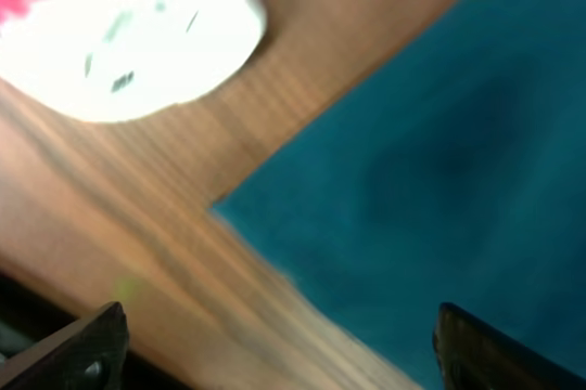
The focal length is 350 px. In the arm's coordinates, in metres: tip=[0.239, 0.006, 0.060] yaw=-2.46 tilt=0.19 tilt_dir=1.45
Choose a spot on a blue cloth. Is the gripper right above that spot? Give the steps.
Blue cloth: at (442, 196)
Where the gripper would land: (302, 183)
Error right in the image ≈ 0.059 m
Error up in the image ≈ 0.000 m
Image right, in the arm's axes = (cos(yaw), sin(yaw)) = (cos(-2.46), sin(-2.46)) = (-0.777, -0.630)
Image up, in the arm's axes = (-sin(yaw), cos(yaw)) = (0.630, -0.777)
Move = error right · image right + error up · image up = 0.059 · (-0.777, -0.630) + 0.000 · (0.630, -0.777) = (-0.046, -0.037) m
New position = tip + move = (0.239, 0.006) + (-0.046, -0.037) = (0.193, -0.031) m
Distance to move = √((-0.046)² + (-0.037)²) = 0.059 m
Lined up (within 0.02 m)? 0.059 ≥ 0.02, so no
